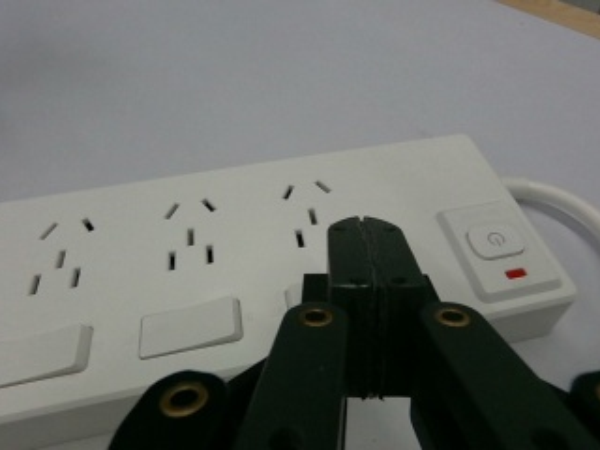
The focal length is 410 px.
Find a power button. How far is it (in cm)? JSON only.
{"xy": [495, 240], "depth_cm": 13.7}
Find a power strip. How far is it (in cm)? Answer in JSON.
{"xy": [104, 287], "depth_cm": 13.0}
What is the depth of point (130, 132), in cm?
22.2
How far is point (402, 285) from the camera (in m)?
0.075
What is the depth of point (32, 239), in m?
0.143
